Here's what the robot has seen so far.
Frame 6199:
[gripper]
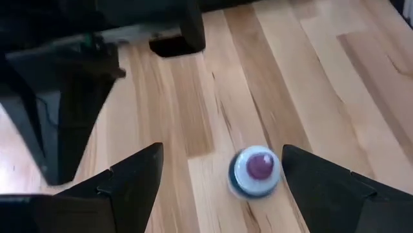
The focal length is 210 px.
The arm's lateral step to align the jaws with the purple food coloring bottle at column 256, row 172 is 17 mm to the right.
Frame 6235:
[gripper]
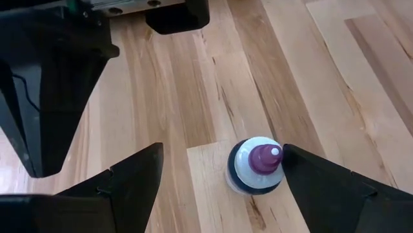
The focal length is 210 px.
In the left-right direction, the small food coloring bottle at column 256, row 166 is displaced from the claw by 14 mm to the right.
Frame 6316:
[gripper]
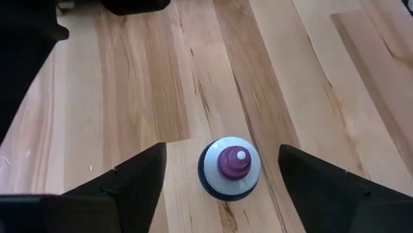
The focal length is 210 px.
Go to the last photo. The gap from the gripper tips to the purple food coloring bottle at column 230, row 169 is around 17 mm.
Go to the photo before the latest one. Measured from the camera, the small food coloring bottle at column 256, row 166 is 105 mm away.
